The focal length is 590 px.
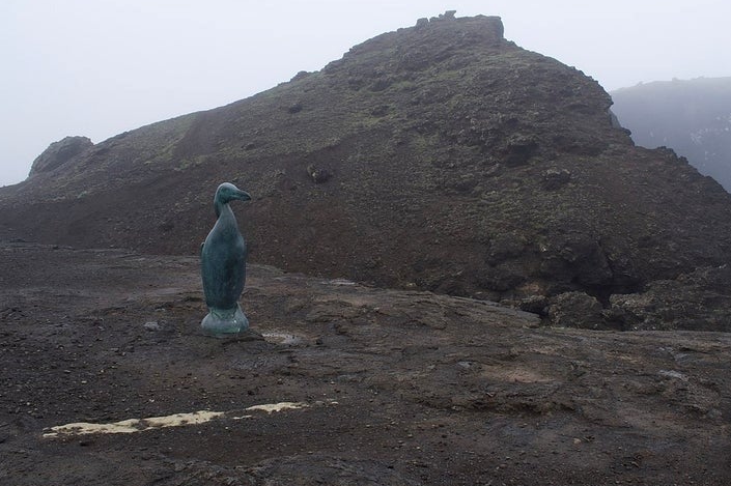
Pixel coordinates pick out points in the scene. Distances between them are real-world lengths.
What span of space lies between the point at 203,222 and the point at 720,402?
16517 millimetres

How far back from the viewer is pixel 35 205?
24.0m

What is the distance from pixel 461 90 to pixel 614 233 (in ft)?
37.2

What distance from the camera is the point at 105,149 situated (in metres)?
29.6

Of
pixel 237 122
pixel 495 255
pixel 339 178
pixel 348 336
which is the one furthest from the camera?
pixel 237 122

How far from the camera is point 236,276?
9026 mm

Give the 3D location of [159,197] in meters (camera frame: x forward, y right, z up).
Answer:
(22.67, -7.82, 1.75)

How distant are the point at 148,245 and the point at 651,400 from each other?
1623cm

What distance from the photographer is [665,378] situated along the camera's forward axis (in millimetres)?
7772

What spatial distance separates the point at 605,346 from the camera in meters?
9.34

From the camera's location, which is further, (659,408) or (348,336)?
(348,336)

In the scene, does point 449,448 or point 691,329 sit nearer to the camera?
point 449,448

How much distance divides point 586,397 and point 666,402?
0.94 meters

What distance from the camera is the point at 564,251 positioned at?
49.4ft

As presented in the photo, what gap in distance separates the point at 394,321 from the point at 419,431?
4216mm

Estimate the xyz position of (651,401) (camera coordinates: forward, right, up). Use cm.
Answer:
(700, 341, -188)

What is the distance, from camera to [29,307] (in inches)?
395

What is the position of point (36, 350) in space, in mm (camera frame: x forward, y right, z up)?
(7912, -4290, -1403)

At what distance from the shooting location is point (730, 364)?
857cm

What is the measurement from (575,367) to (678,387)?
1.27m

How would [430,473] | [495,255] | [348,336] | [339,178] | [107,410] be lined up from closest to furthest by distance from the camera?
[430,473] → [107,410] → [348,336] → [495,255] → [339,178]

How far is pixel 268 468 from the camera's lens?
16.6 feet

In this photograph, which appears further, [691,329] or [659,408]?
[691,329]
